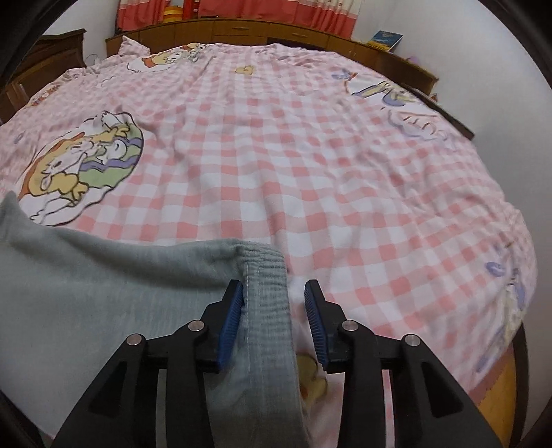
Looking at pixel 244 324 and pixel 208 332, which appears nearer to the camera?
pixel 208 332

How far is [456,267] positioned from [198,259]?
0.759 ft

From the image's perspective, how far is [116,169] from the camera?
0.18m

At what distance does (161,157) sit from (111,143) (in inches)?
3.77

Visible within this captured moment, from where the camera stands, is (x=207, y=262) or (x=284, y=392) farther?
(x=207, y=262)

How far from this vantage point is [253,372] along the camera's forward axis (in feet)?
0.27

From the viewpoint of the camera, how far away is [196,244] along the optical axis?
0.12 metres

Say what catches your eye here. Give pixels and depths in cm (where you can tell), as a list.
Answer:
- pink checked bedsheet [310, 179]: 20.4 cm
- wooden headboard [262, 31]

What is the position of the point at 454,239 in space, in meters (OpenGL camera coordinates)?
(0.200, -0.009, -0.175)

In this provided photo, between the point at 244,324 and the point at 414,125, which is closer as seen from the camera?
the point at 244,324

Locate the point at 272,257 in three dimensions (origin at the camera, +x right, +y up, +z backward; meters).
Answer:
(-0.002, -0.014, -0.120)

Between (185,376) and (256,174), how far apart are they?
17.2 centimetres

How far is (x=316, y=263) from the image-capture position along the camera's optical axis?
0.15 metres

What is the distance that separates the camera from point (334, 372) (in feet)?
0.21

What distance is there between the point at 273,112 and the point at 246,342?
11.65 inches

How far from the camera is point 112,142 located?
20.6cm

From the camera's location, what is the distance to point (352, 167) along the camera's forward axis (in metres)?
0.24

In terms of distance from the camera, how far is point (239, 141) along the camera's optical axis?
23.1 centimetres
